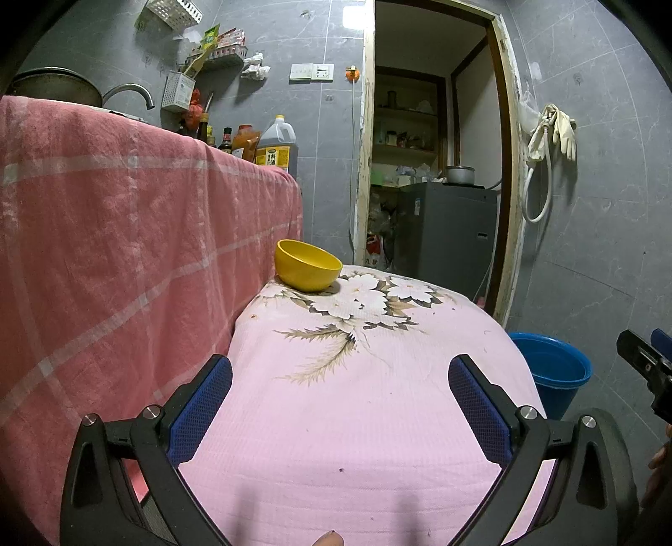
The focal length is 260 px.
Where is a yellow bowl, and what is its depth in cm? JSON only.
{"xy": [304, 266], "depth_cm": 44.9}
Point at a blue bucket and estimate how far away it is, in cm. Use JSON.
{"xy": [549, 370], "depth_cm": 48.7}
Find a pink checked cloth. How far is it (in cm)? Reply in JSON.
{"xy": [138, 240], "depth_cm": 15.0}
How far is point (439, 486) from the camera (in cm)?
13.6
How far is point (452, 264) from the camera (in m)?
1.349
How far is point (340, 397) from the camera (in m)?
0.237
